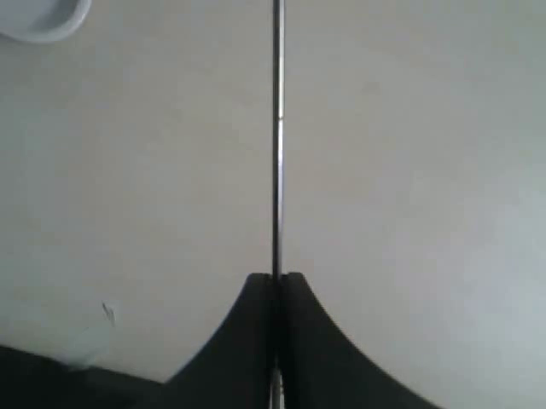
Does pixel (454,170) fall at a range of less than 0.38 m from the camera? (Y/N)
Y
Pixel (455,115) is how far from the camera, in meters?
The camera is 0.297 m from pixel (455,115).
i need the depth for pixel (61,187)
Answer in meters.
Pixel (61,187) sits about 0.259 m away.
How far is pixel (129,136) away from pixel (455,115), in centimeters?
Around 22.2 cm.
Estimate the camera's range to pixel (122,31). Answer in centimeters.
Estimated at 26.1 cm.
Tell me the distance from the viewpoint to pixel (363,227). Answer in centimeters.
Its depth is about 29.0 cm.
